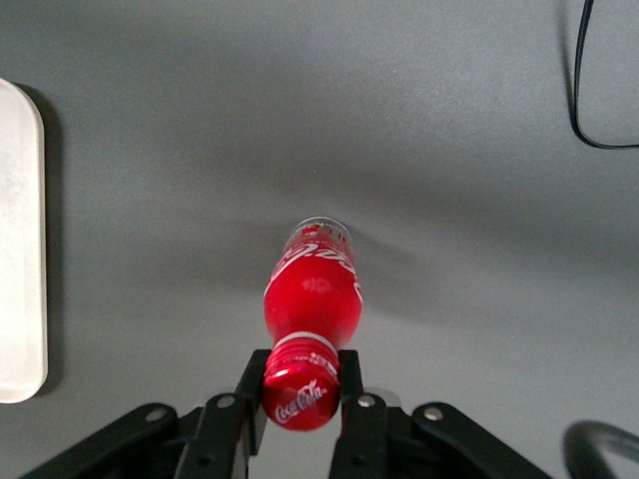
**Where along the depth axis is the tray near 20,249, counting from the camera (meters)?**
about 0.302 meters

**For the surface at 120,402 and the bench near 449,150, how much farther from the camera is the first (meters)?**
about 0.053 meters

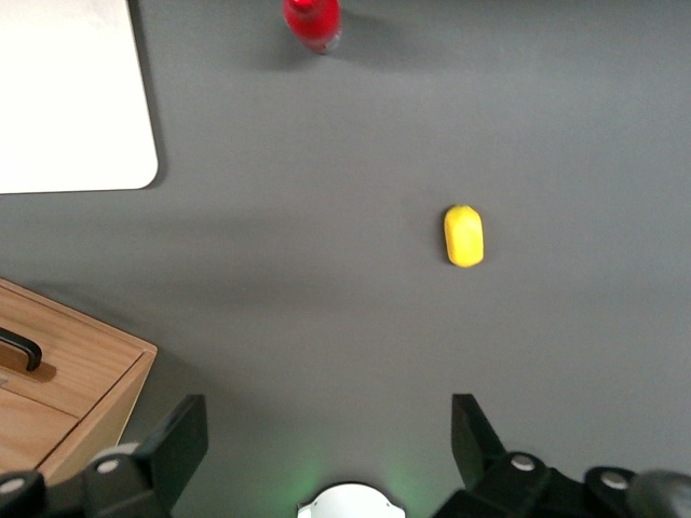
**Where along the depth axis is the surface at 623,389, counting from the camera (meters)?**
about 0.651 meters

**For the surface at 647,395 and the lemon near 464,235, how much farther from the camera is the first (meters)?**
about 0.135 meters

